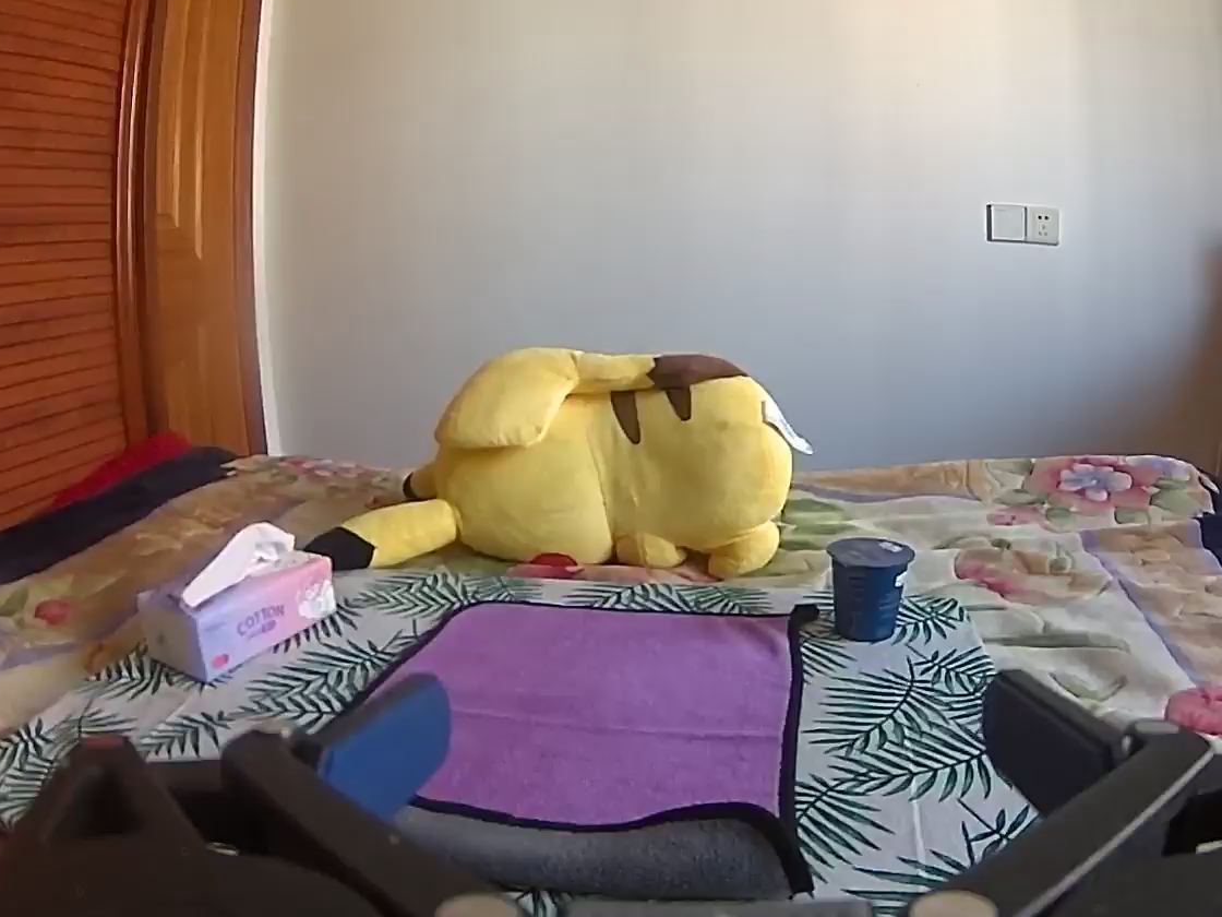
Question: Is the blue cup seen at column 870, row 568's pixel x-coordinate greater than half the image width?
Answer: yes

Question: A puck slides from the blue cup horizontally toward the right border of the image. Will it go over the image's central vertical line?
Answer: no

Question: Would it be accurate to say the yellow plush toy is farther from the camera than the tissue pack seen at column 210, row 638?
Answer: yes

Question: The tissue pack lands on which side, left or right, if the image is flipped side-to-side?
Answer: right

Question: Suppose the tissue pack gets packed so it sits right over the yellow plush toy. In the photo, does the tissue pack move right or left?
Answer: right

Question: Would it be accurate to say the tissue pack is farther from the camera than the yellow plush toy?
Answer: no

